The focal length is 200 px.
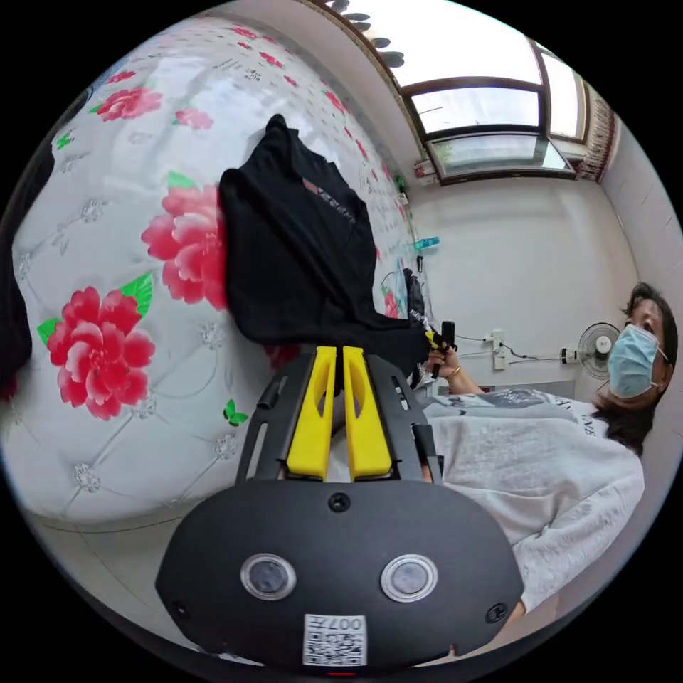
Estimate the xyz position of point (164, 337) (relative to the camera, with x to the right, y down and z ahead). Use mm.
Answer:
(-189, -11, 160)

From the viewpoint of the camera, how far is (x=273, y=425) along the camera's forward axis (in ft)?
0.24

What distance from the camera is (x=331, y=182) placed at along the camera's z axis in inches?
17.94

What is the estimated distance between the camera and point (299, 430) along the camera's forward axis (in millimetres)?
73

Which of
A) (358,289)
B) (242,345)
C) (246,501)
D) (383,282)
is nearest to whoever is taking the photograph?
(246,501)

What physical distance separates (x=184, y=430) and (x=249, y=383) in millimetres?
104

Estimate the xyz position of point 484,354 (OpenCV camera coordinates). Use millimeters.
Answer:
(1139, 53, 1382)

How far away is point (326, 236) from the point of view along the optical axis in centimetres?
41.5

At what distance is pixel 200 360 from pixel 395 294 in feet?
2.76

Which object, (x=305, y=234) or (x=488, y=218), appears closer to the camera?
(x=305, y=234)

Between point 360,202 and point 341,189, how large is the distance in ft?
0.30

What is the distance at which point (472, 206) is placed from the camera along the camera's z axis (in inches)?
52.35

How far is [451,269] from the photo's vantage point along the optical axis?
151.4 cm

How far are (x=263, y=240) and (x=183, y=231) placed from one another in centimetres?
12.4

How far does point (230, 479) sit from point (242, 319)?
20.9 centimetres

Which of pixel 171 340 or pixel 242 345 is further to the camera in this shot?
pixel 242 345

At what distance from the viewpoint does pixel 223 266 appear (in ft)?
0.72

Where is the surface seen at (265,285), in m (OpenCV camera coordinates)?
(-0.114, -0.091, 0.272)

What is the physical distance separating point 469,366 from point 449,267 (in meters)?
0.86

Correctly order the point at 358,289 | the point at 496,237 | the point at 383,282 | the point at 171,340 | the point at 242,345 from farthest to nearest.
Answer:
the point at 496,237
the point at 383,282
the point at 358,289
the point at 242,345
the point at 171,340

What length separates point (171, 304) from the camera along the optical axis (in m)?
0.17

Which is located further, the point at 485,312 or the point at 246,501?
the point at 485,312

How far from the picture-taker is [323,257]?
382 millimetres
